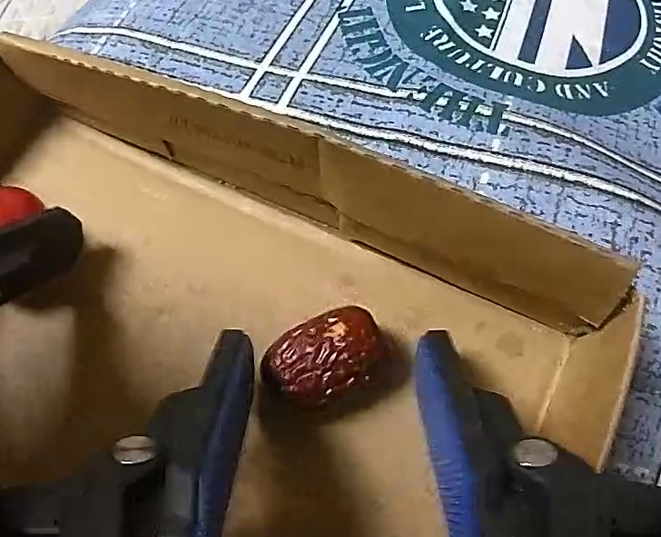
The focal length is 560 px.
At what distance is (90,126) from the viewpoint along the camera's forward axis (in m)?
0.171

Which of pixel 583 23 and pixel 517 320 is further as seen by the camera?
pixel 583 23

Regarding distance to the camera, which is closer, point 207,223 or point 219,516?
point 219,516

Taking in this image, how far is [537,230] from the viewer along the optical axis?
0.328 feet

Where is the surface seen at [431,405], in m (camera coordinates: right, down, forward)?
(0.019, 0.026, 0.101)

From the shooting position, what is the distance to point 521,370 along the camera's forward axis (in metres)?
0.127

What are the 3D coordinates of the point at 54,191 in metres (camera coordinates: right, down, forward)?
(-0.090, -0.023, 0.165)

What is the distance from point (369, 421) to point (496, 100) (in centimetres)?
10.2

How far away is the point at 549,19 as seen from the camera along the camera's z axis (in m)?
0.173

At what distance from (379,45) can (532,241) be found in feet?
0.345

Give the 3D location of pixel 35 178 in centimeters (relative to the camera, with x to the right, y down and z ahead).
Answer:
(-9.9, -2.8, 16.8)

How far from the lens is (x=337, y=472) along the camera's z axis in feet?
0.404

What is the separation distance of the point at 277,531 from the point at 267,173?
0.284 ft

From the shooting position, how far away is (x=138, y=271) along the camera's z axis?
14.9cm

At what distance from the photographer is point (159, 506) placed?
7.1cm

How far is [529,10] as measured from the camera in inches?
6.94

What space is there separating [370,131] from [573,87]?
0.068 m

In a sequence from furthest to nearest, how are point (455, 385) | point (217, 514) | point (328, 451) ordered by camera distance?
point (328, 451) > point (455, 385) > point (217, 514)

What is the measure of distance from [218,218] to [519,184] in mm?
84

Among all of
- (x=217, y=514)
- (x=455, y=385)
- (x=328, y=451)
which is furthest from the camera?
(x=328, y=451)

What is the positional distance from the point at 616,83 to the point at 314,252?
0.369 feet

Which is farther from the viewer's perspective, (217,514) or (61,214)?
(61,214)

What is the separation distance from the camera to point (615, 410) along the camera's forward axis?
3.48 inches
